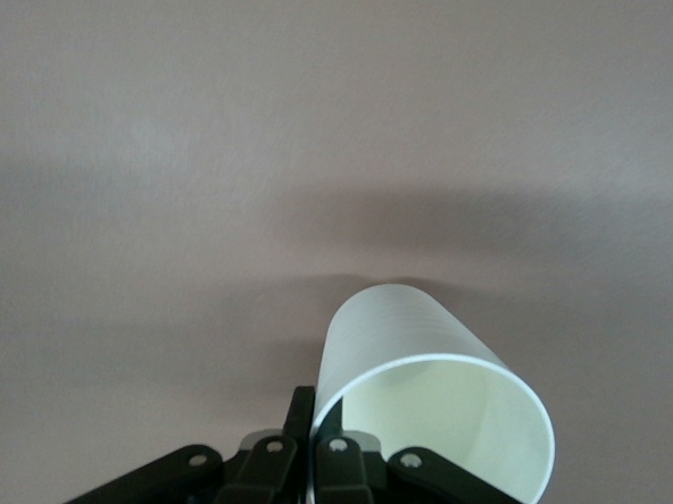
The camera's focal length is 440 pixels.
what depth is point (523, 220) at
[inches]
The depth is 8.6 in.
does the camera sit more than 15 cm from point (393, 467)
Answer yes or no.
no
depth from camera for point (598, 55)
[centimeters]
I'd estimate 20.7 cm.
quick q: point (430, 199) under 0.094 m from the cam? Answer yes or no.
no
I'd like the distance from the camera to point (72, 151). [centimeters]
Close to 21.3 cm.
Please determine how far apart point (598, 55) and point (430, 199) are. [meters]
~0.104 m
